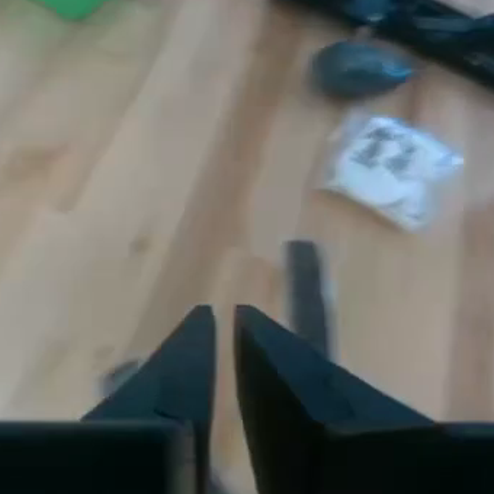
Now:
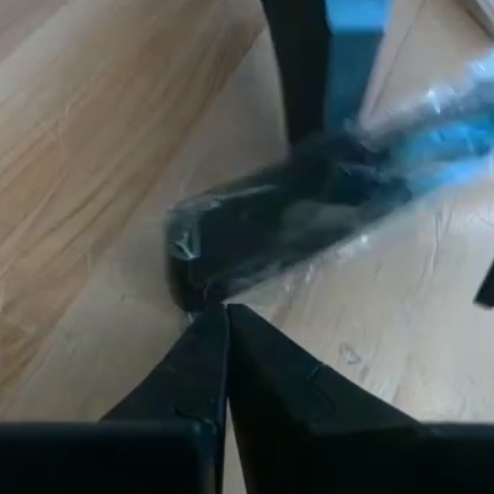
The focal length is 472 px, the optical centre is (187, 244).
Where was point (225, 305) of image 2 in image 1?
on the gripper
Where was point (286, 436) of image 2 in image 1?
on the gripper
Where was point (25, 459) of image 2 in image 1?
on the gripper
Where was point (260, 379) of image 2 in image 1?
on the gripper
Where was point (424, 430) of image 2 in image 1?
on the gripper
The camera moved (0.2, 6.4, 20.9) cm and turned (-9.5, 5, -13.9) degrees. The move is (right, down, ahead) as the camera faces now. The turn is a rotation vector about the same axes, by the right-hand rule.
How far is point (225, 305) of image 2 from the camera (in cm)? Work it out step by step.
Same point in image 1: it moves with the camera, so can't triangulate
Depth by eye ≈ 10.4 cm
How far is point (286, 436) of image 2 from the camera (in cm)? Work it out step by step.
Same point in image 1: it moves with the camera, so can't triangulate
Depth by eye ≈ 6.2 cm
